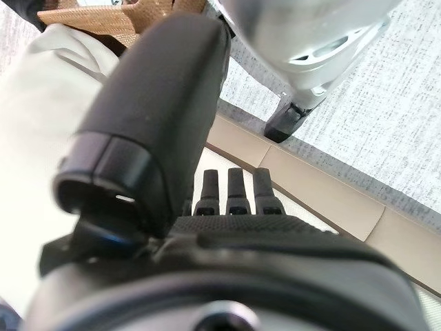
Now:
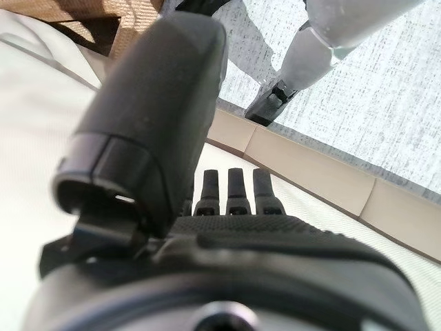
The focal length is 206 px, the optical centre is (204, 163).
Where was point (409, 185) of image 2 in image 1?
[431, 213]
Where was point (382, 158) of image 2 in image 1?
[403, 184]
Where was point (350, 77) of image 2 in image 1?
[377, 99]
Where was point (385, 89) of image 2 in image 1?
[414, 114]
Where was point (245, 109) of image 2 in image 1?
[266, 122]
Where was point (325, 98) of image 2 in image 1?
[349, 118]
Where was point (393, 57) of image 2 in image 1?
[425, 82]
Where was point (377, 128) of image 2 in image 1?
[402, 153]
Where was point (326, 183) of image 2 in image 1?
[333, 206]
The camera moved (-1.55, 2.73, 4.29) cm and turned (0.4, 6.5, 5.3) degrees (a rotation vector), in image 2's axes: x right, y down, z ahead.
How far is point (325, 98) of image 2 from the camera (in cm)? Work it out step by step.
Match in image 1: (349, 118)
Lens distortion: small
Corrected for the turn = (349, 118) rotated by (-0.4, -6.5, -5.3) degrees = (312, 111)
Shift in x = 312 - 325 = -13 px
Pixels from centre = 312 - 204 = 108 px
Depth = (focal length * move right - pixels from centre * move ahead) / shift = (206 * (-1.55) - 108 * 4.29) / (-13) = (-319.3 - 463.32) / (-13) = -782.62 / (-13) = 60.2 cm
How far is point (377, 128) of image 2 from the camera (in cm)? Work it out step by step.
Match in image 1: (402, 153)
Lens distortion: small
Corrected for the turn = (402, 153) rotated by (-0.4, -6.5, -5.3) degrees = (360, 140)
Shift in x = 360 - 377 = -17 px
Pixels from centre = 360 - 204 = 156 px
Depth = (focal length * move right - pixels from centre * move ahead) / shift = (206 * (-1.55) - 156 * 4.29) / (-17) = (-319.3 - 669.24) / (-17) = -988.54 / (-17) = 58.1 cm
